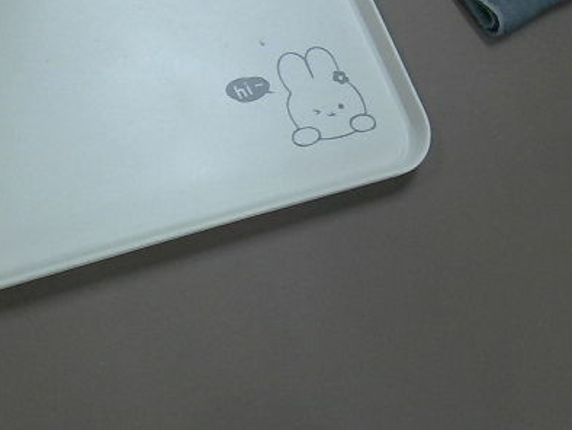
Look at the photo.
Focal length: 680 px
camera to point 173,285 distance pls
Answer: Approximately 0.349 metres.
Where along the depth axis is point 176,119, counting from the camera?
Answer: Approximately 0.385 metres.
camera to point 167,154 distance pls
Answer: Approximately 0.375 metres.
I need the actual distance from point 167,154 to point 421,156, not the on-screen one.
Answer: Approximately 0.155 metres.
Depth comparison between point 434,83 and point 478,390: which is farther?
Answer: Point 434,83.
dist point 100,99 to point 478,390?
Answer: Approximately 0.269 metres.
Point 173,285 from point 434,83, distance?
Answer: Approximately 0.231 metres.
